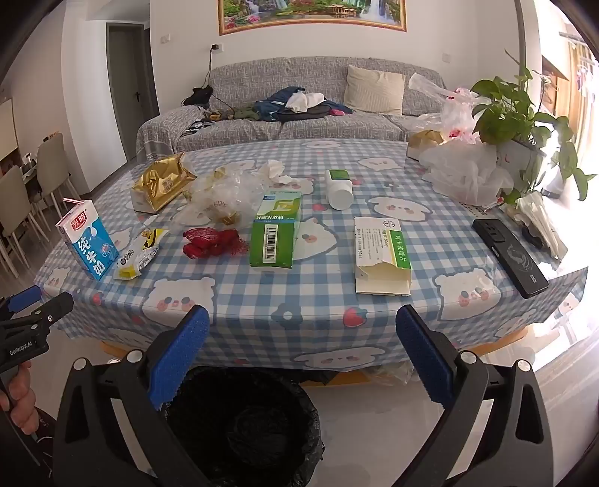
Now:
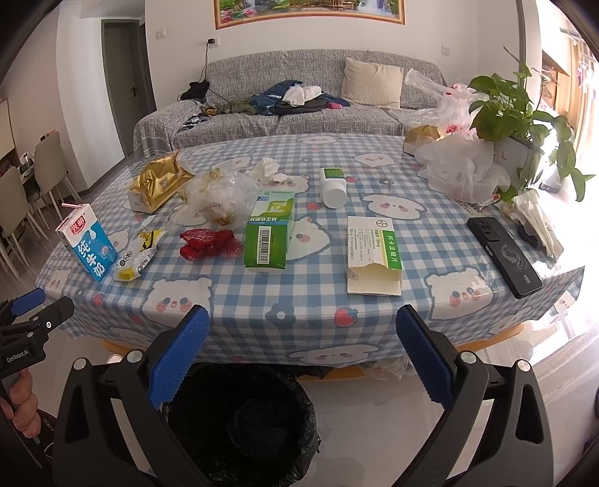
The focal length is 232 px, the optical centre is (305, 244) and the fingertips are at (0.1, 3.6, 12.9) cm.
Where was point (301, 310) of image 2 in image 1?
[309, 310]
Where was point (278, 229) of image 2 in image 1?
[284, 227]
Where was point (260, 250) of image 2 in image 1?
[266, 249]
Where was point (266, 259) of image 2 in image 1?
[272, 258]
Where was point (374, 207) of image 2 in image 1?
[380, 209]
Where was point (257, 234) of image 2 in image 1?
[263, 232]
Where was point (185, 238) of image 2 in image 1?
[189, 236]
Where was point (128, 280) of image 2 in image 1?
[128, 279]
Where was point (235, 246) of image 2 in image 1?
[240, 245]
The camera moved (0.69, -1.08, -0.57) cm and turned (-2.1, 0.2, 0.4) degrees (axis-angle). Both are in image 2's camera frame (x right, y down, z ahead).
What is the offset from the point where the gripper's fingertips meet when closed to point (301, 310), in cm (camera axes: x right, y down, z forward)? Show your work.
Same point in image 1: (309, 310)
Lens distortion: small
With the camera's turn undone = (309, 310) rotated by (2.1, -0.2, -0.4) degrees = (309, 301)
Shift in y = 301 − 310 = -9 px, too small to triangulate
Depth ≈ 22.7 cm
Right of the camera ≈ -0.3 cm
Down from the camera ≈ 6.7 cm
Offset = (right, down, depth) − fingertips = (-0.3, 6.7, 22.7) − (0.1, 3.6, 12.9) = (-0.4, 3.1, 9.8) cm
If I closed now, would that point be between the fingertips? no
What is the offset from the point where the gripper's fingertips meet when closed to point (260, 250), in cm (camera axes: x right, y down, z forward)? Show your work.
Same point in image 1: (266, 249)
Lens distortion: small
With the camera's turn undone = (266, 249) rotated by (2.1, -0.2, -0.4) degrees = (265, 241)
Shift in y = 241 − 250 = -9 px, too small to triangulate
Depth ≈ 25.1 cm
Right of the camera = (x − centre x) × depth ÷ focal length = (260 − 305) × 25.1 ÷ 232 = -4.9 cm
Down from the camera = (y − centre y) × depth ÷ focal length = (250 − 244) × 25.1 ÷ 232 = 0.6 cm
Offset = (right, down, depth) − fingertips = (-4.9, 0.6, 25.1) − (0.1, 3.6, 12.9) = (-5.0, -3.0, 12.2) cm
If I closed now, would that point be between the fingertips? no
